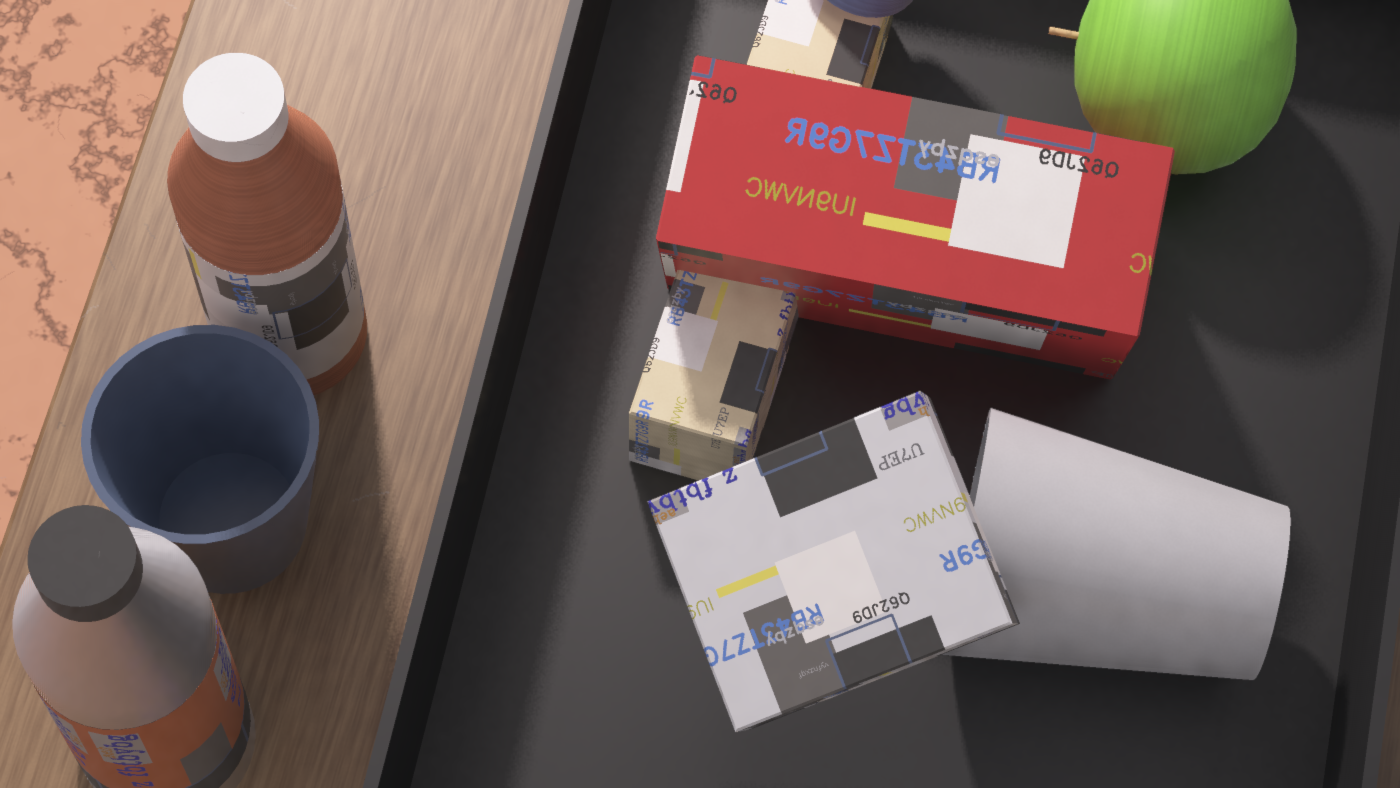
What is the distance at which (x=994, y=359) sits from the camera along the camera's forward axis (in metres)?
1.079

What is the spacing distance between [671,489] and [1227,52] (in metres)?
0.237

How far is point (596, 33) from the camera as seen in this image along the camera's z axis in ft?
3.626

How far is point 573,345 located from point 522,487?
0.055 metres

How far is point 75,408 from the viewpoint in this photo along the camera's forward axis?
1068 mm

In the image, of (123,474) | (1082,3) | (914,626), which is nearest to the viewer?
(914,626)

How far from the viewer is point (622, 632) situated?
103.7 cm

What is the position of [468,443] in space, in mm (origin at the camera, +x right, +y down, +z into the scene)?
(-73, 16, 988)

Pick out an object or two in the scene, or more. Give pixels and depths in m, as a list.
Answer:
- box [916, 215]: 1.000 m

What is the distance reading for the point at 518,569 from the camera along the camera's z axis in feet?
3.429

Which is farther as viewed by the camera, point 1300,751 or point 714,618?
point 1300,751

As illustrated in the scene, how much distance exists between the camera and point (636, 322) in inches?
42.59

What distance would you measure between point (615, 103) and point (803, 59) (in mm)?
78

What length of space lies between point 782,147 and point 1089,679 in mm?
204

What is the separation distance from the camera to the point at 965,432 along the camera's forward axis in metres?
1.068

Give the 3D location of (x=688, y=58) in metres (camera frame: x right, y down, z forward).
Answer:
(-0.004, -0.121, 1.123)

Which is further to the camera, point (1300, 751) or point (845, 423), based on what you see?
point (1300, 751)

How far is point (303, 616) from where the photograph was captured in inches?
40.96
